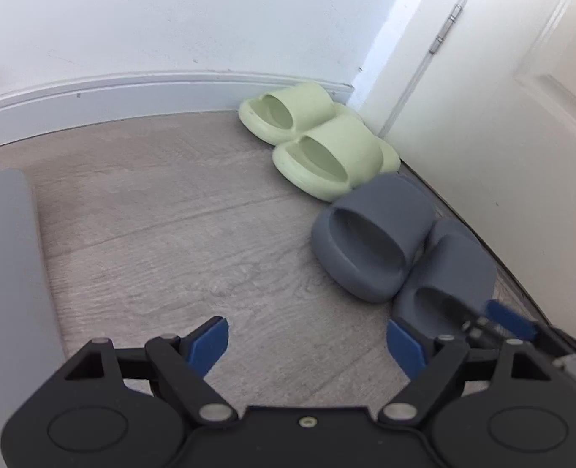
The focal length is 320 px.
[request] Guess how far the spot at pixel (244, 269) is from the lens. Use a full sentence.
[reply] In this image, the depth of the spot at pixel (244, 269) is roughly 27.9 cm.
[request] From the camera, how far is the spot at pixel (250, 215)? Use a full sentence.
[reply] The z-distance from the camera to the spot at pixel (250, 215) is 32.8 cm.
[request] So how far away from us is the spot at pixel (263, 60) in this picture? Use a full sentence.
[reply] As far as I can tell, the spot at pixel (263, 60) is 43.6 cm from the camera.
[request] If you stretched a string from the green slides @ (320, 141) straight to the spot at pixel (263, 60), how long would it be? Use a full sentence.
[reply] The vector from the green slides @ (320, 141) to the spot at pixel (263, 60) has a length of 18.1 cm.
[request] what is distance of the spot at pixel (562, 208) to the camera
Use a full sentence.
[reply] The range from the camera to the spot at pixel (562, 208) is 33.6 cm.
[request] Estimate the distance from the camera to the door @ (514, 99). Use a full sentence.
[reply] From the lens, the door @ (514, 99) is about 35.4 cm away.
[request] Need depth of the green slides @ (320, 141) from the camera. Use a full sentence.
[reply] The distance from the camera to the green slides @ (320, 141) is 38.4 cm.
